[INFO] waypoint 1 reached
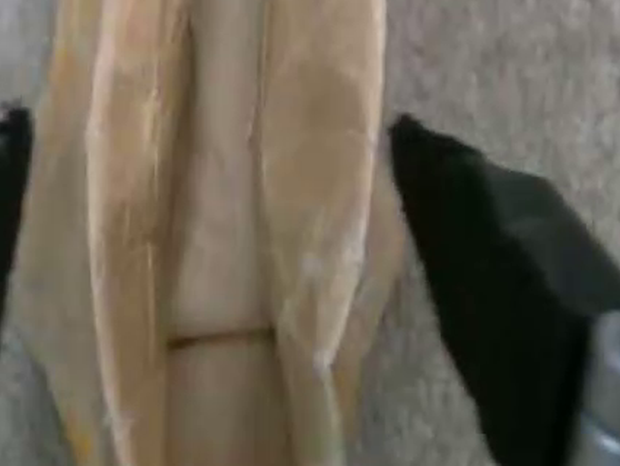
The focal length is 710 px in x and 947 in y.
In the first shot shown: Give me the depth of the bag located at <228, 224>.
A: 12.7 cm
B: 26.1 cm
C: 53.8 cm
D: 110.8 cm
A
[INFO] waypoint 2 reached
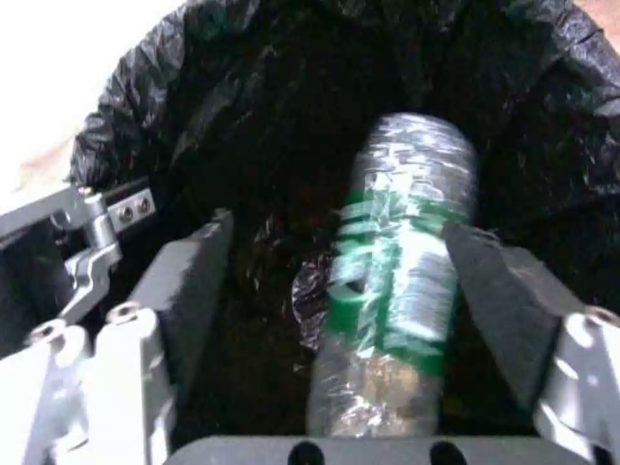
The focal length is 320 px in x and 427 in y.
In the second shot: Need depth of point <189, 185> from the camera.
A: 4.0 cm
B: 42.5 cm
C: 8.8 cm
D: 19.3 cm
D
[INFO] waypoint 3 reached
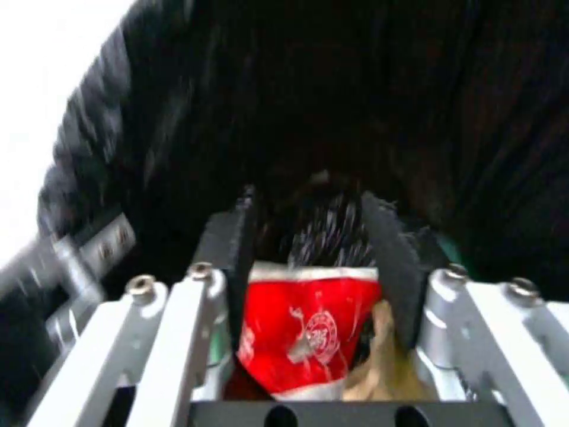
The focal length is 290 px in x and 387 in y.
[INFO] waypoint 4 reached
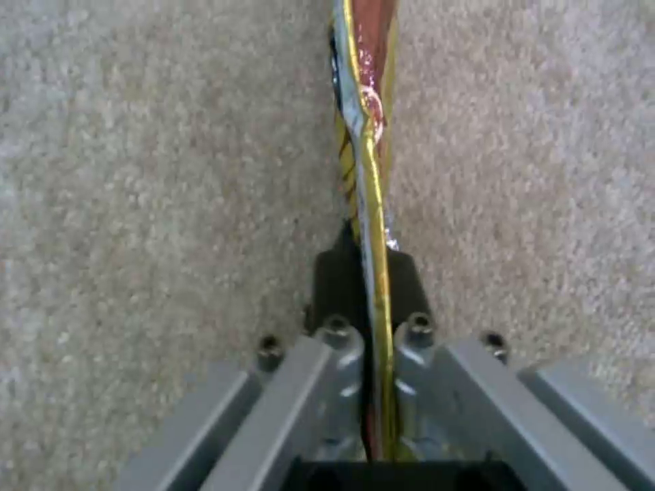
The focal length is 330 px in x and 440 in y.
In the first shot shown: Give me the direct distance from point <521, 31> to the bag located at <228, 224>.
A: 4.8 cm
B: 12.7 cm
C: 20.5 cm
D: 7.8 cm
D
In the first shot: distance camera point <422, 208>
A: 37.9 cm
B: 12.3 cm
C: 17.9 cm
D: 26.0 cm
B
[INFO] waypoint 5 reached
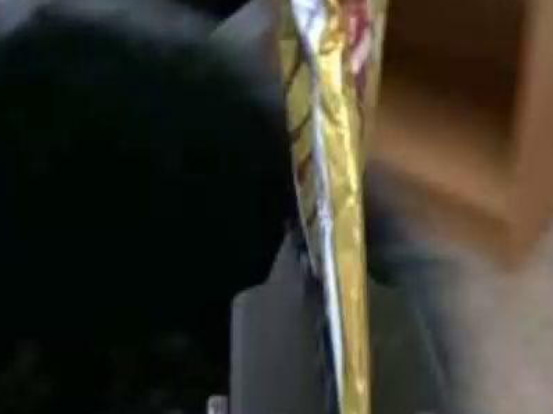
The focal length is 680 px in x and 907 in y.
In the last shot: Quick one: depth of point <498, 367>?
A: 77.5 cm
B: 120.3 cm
A
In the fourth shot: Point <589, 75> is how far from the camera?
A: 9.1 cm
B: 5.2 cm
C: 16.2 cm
C
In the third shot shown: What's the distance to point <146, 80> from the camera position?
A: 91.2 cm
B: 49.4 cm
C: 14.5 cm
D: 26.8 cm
C
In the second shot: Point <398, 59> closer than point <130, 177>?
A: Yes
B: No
B
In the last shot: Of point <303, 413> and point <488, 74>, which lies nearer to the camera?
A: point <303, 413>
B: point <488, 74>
A
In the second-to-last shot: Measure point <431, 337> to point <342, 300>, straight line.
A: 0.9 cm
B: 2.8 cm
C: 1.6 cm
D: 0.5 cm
B
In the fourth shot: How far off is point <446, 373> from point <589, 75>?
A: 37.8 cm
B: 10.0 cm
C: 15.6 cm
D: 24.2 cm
C
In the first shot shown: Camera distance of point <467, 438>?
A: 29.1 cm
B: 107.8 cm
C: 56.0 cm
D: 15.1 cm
D
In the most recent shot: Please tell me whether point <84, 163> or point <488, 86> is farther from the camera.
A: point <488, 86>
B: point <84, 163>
A
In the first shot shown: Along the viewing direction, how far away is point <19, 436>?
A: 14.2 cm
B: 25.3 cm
A
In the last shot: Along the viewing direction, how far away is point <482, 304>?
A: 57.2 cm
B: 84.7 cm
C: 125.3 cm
B
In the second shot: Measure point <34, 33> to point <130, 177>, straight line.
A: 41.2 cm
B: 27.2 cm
A
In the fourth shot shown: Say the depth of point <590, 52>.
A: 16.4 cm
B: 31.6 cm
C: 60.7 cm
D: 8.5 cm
A
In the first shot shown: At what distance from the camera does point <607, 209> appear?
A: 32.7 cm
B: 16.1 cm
B
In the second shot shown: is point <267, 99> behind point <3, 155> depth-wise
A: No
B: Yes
A
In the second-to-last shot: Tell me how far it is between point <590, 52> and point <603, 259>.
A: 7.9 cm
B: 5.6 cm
A
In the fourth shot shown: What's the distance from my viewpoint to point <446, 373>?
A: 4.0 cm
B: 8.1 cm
B
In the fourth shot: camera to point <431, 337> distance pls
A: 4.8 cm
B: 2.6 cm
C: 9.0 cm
C
